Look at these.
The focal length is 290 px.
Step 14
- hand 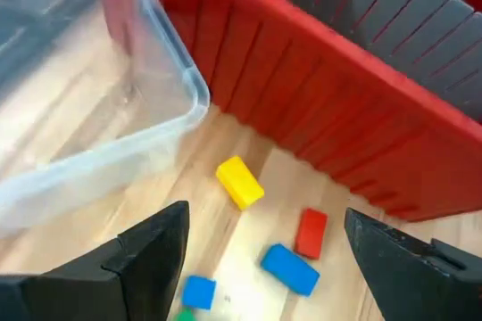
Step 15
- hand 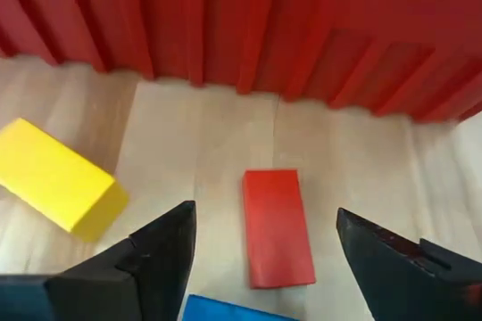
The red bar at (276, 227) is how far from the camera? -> 14.8 cm
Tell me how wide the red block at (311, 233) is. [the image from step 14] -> 3.5 cm
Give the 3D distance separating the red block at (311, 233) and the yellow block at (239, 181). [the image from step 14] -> 11.4 cm
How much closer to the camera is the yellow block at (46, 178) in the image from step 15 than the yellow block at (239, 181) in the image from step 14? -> 22.3 cm
